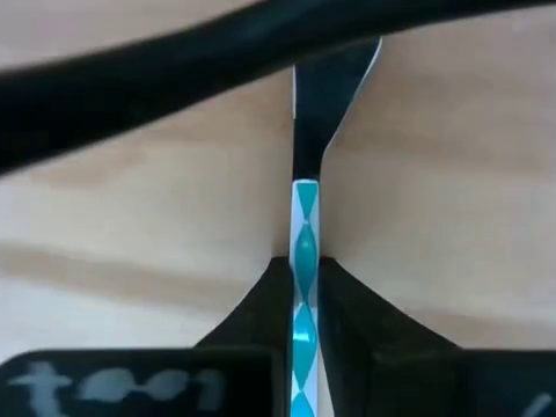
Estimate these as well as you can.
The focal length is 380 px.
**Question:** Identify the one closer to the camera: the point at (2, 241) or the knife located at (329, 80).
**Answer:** knife located at (329, 80)

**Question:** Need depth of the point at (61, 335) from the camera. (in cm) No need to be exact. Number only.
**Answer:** 14

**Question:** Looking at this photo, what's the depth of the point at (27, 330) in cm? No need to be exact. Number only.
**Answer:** 14

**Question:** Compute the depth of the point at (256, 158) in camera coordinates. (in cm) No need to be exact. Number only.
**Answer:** 10

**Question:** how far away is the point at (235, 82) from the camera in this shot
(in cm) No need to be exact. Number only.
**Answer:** 9

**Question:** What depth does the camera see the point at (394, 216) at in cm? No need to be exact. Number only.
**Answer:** 10

